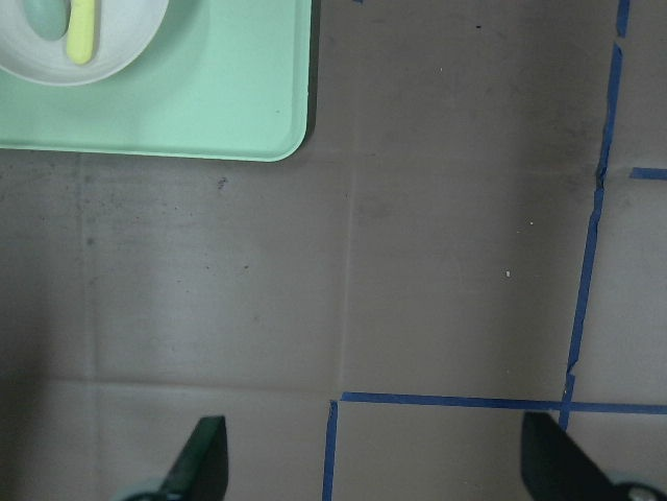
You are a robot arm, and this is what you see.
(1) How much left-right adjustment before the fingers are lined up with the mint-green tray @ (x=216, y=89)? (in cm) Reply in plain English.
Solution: About 12.1 cm to the left, I think.
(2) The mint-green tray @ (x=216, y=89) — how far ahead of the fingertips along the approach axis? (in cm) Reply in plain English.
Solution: Estimated 29.0 cm.
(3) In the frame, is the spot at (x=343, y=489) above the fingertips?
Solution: No.
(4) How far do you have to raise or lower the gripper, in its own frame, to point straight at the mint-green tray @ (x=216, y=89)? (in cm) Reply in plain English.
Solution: Jog 17.4 cm up.
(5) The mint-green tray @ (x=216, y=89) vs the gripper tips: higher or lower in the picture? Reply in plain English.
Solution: The mint-green tray @ (x=216, y=89) is higher in the picture.
